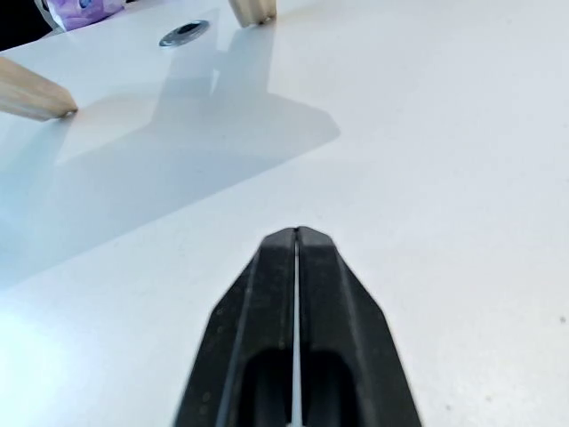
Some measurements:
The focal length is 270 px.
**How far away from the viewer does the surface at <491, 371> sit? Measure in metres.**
0.079

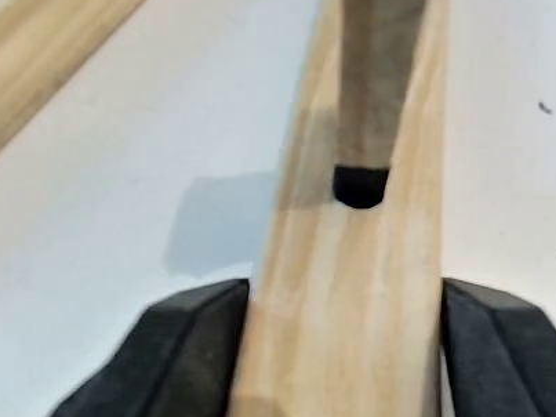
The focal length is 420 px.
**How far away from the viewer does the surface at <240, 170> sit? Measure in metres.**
0.123

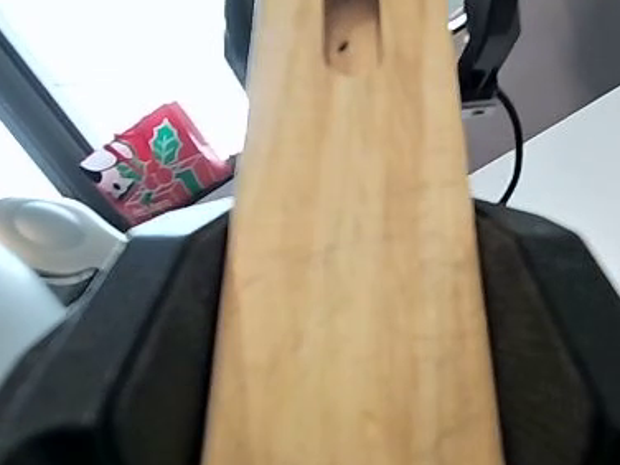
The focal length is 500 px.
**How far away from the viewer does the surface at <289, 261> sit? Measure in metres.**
0.078

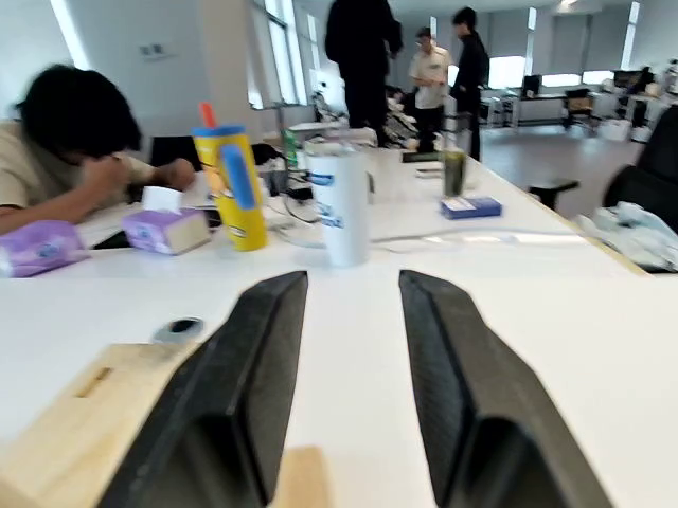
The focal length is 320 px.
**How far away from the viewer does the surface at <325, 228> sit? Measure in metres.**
0.491

